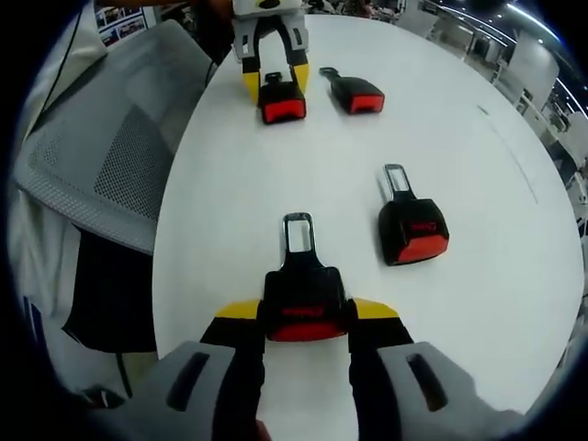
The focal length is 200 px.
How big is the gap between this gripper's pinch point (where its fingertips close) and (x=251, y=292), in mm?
42

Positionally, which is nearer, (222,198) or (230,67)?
(222,198)

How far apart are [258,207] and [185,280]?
0.299 feet

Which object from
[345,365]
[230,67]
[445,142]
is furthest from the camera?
[230,67]

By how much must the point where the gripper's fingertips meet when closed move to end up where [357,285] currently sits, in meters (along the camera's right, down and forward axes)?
(0.040, -0.014, 0.011)

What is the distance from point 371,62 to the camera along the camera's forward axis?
31.0cm

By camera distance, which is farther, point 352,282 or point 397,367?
point 352,282

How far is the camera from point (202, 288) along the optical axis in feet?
0.449

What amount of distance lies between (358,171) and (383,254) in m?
0.084

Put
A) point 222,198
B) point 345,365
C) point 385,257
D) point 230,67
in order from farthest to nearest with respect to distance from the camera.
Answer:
point 230,67 > point 222,198 > point 385,257 > point 345,365

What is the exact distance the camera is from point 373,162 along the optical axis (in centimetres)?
18.4

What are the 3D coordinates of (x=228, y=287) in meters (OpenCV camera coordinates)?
(-0.054, 0.051, 0.138)

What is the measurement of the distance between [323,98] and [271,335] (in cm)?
28.2

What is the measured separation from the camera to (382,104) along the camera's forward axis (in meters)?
0.198

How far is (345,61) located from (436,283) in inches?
17.24

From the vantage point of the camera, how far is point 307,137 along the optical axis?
0.201 meters

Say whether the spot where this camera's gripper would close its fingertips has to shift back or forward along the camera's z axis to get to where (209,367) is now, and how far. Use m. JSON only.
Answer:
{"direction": "back", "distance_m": 0.078}

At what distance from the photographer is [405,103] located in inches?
9.42

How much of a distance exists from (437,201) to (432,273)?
2.99 inches

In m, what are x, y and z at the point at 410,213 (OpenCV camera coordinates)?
(0.082, -0.006, 0.127)

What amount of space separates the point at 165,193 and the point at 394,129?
11.18 inches

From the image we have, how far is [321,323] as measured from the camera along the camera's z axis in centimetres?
10.3

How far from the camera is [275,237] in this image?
0.154 metres

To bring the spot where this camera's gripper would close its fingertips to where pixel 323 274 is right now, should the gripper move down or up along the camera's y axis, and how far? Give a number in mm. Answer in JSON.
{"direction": "up", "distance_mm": 27}

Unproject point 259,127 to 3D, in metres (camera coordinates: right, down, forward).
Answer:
(-0.047, -0.113, 0.212)

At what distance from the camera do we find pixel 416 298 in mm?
128

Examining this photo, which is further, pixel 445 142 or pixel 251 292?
pixel 445 142
